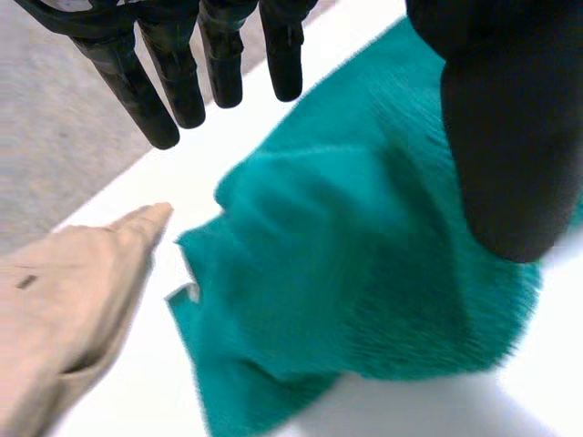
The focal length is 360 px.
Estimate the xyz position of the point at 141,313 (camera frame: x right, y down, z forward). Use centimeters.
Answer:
(-11.4, 7.0, 27.0)

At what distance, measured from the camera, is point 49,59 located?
1.669ft

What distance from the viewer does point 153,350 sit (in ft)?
0.796

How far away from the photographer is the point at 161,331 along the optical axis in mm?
252

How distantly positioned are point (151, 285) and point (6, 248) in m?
0.430

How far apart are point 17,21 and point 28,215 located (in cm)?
27.6

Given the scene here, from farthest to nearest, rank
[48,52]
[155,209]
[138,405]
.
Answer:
[48,52], [155,209], [138,405]

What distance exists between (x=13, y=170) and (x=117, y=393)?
0.465 meters

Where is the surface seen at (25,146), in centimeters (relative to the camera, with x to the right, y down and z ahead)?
(-39.7, -11.2, 52.6)

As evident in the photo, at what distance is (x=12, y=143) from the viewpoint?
517 millimetres

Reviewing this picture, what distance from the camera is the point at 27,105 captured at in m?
0.512

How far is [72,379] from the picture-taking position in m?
0.229

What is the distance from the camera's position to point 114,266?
11.52 inches

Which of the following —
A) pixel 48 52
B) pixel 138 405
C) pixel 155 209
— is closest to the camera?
pixel 138 405

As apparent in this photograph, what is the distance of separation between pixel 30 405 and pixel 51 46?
0.500 metres

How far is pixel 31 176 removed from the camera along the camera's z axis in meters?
0.542

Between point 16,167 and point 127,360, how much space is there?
1.468 feet

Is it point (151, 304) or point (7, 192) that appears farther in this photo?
point (7, 192)

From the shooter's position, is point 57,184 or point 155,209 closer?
point 155,209

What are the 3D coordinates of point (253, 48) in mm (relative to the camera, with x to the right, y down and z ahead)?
(-71, -318, 654)

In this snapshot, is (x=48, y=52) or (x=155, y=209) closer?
(x=155, y=209)

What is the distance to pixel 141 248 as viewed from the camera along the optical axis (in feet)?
0.995

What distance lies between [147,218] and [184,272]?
91 mm
